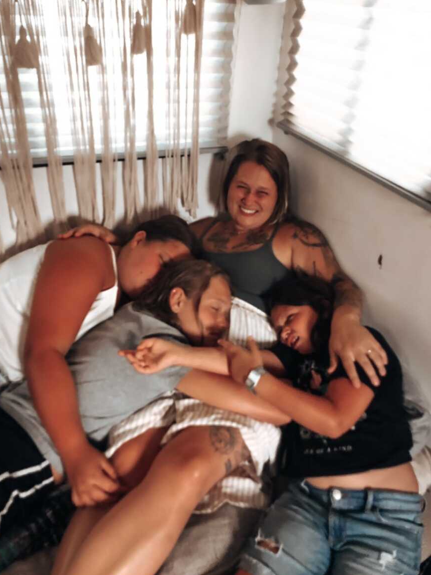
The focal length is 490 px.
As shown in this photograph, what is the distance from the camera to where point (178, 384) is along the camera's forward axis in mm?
1205

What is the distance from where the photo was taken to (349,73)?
4.51 feet

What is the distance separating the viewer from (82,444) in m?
1.11

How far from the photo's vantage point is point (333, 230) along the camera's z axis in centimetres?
156

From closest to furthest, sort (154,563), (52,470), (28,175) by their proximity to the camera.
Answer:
(154,563) → (52,470) → (28,175)

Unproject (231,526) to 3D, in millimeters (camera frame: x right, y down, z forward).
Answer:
(37, 543, 1107)

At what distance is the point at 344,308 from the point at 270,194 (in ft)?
1.58

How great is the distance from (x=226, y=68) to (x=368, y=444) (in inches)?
48.2

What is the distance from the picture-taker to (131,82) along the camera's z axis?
1429 mm

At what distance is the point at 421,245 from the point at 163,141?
2.89 feet

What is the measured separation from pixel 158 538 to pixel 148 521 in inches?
1.5

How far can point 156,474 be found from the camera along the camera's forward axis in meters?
1.05

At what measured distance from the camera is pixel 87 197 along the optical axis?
156 centimetres

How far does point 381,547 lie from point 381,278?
2.23ft

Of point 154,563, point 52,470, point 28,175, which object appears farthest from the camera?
point 28,175

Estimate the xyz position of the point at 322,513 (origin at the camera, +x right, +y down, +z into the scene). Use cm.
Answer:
(25, 53, 113)

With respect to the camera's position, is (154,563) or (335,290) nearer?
(154,563)

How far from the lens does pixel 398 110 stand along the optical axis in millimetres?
1228

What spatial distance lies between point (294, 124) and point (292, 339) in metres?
0.77

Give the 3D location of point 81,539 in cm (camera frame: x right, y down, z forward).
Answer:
(-28, 52, 101)

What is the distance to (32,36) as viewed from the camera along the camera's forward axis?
1.28 m

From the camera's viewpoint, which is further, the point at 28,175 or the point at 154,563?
the point at 28,175
